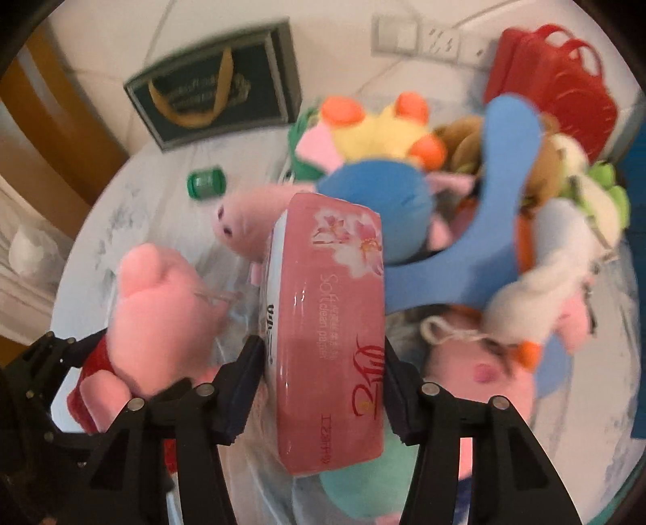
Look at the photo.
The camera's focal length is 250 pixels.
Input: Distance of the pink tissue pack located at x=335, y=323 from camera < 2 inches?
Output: No.
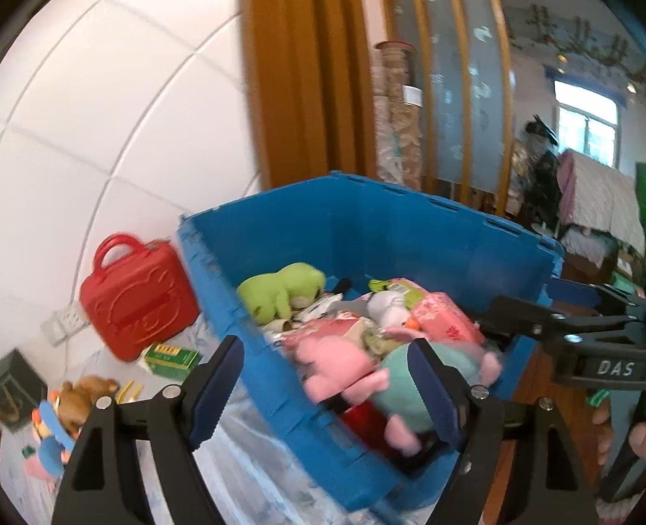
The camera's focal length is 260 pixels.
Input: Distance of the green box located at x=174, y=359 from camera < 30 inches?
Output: Yes.
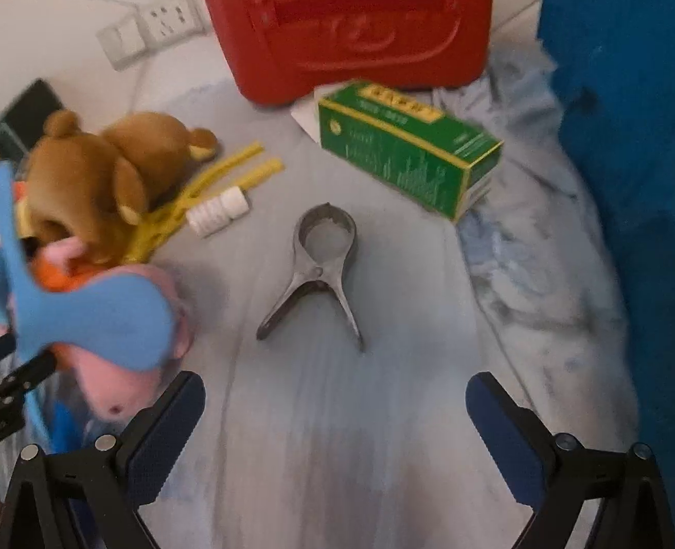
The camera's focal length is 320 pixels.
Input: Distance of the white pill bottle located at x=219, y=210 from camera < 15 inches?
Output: Yes.
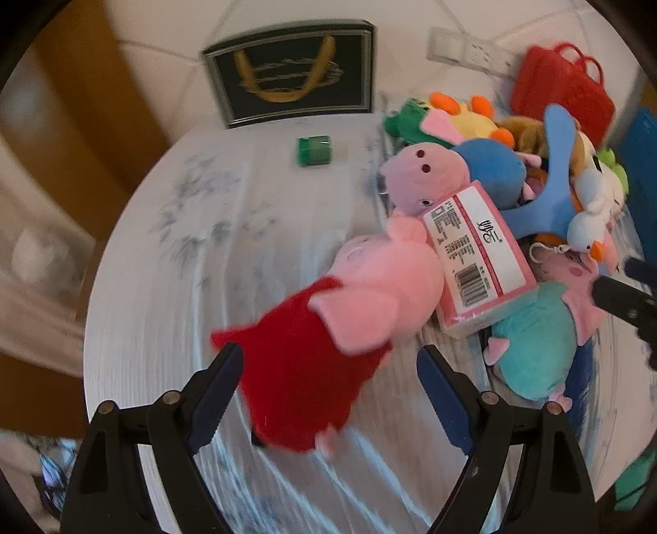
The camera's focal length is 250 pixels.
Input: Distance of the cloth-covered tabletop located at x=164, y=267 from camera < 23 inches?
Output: Yes.
